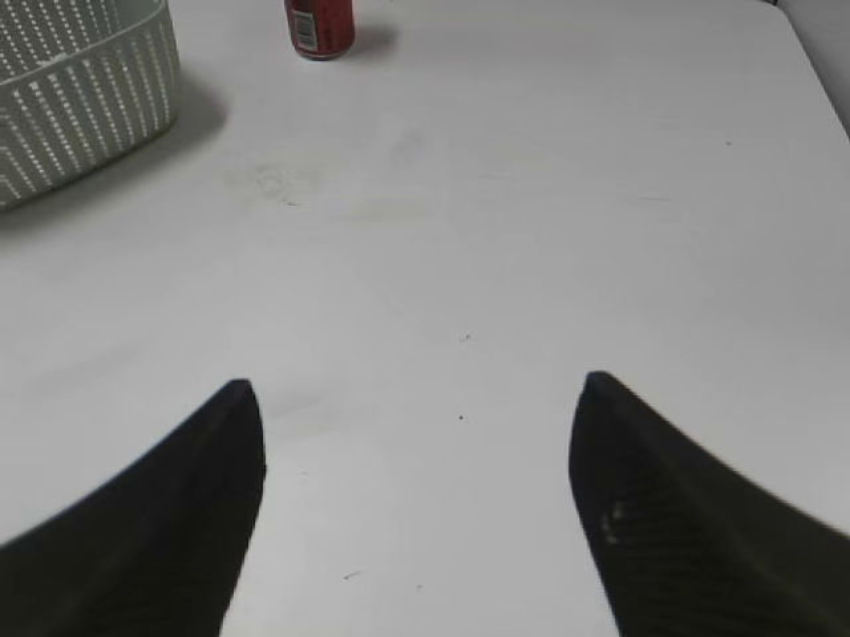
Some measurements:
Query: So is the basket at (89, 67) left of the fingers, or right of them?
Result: left
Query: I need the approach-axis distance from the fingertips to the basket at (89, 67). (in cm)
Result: 35.0
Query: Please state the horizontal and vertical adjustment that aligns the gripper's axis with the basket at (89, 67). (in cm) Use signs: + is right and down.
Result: (-20.6, -3.2)
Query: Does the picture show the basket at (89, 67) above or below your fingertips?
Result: above
